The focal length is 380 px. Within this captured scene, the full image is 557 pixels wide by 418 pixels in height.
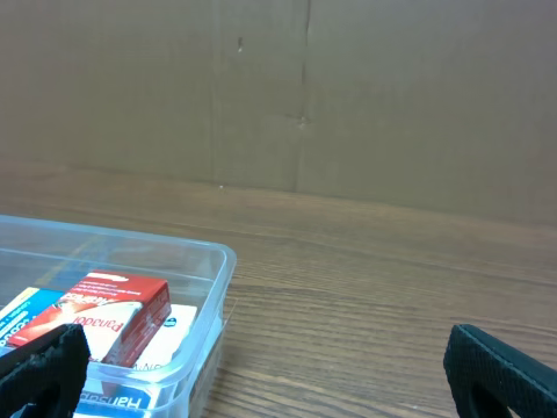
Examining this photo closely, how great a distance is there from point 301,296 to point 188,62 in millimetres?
412

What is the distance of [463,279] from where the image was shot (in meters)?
0.445

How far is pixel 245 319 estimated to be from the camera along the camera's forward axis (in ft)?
1.193

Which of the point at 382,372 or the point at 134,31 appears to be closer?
the point at 382,372

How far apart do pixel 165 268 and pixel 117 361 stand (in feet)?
0.297

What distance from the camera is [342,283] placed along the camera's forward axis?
0.425 m

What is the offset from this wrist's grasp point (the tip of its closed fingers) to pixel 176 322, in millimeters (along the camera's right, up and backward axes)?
(-75, -54, -197)

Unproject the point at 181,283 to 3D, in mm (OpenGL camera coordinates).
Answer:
(-81, -63, -312)

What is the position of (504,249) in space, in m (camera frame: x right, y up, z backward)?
(0.299, -0.053, -0.510)

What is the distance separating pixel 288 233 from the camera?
519 millimetres

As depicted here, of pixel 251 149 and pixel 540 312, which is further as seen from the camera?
pixel 251 149

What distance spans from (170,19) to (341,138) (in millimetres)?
323

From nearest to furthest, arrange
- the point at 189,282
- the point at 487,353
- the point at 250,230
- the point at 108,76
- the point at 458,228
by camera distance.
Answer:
the point at 487,353
the point at 189,282
the point at 250,230
the point at 458,228
the point at 108,76

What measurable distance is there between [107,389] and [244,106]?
474 millimetres

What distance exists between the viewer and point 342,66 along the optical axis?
1.807ft

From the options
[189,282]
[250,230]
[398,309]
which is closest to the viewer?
[189,282]

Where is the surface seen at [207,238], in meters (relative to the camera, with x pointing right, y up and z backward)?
(-0.095, -0.039, -0.494)

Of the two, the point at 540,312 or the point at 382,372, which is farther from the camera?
the point at 540,312

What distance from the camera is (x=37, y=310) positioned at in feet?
0.999

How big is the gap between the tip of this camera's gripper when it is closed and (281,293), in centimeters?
31.4

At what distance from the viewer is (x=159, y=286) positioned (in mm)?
284

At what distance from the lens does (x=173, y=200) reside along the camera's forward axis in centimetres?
59.7

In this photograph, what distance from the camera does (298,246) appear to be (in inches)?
19.25

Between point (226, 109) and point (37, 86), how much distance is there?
1.181 ft

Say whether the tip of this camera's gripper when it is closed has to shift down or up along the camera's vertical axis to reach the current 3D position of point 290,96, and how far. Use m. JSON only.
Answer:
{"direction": "up", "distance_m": 0.208}

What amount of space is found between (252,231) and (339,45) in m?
0.292

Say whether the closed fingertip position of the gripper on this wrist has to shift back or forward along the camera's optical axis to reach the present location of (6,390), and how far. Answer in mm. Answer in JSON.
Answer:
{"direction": "back", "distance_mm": 29}
